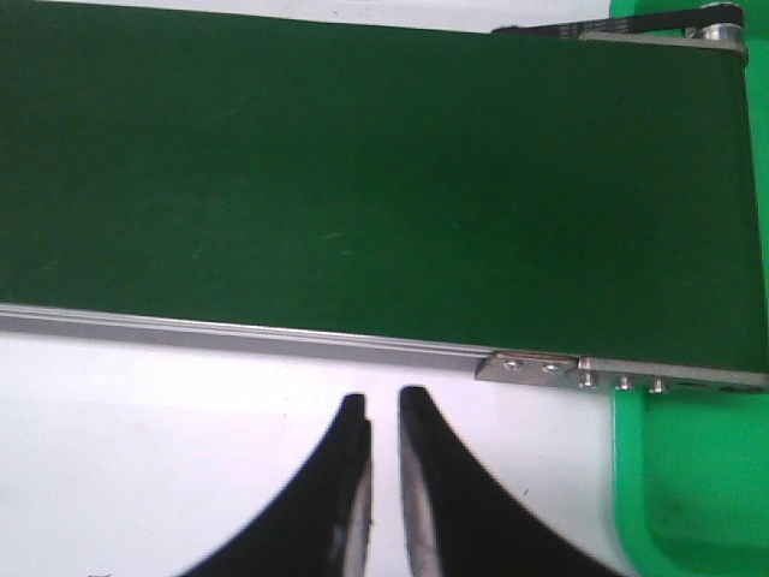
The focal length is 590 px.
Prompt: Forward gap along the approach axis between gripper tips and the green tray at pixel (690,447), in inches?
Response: 5.9

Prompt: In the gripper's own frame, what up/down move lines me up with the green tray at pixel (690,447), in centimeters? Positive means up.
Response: -11.2

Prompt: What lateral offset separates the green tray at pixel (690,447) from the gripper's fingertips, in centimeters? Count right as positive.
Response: +14.8

